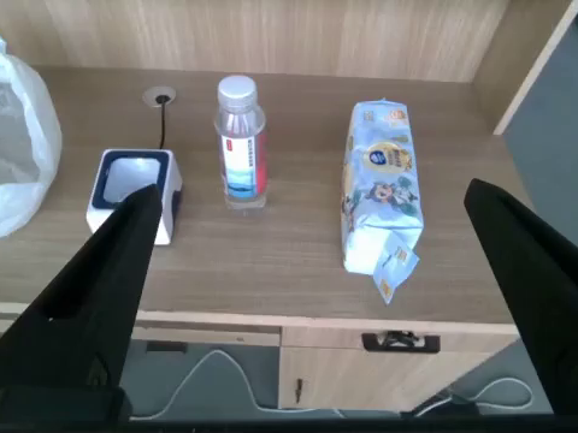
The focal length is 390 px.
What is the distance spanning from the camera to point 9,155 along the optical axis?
0.58 metres

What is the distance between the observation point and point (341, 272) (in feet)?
1.74

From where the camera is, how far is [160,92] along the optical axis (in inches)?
28.34

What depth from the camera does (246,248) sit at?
0.54 metres

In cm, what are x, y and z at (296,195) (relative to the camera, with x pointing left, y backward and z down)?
(-1.2, -60.1, -3.2)

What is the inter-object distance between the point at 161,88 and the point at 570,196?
172.8 cm

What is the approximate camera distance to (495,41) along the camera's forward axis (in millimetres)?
682

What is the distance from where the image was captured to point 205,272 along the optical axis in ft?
1.68

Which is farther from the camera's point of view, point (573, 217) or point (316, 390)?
point (573, 217)

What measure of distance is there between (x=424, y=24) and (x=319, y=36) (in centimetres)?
17.9

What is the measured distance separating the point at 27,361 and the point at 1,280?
526 millimetres

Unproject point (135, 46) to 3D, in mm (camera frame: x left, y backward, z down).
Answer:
(283, -716, -314)

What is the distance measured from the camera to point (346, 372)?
2.584 feet

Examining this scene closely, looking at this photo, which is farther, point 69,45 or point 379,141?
point 69,45

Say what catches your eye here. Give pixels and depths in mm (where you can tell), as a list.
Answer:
- bottle (237, 143): 428 mm
- pack (381, 181): 485 mm
- scanner (131, 187)

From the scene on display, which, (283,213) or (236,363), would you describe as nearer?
(283,213)

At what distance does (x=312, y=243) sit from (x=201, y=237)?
0.504 ft

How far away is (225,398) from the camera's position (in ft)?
3.70
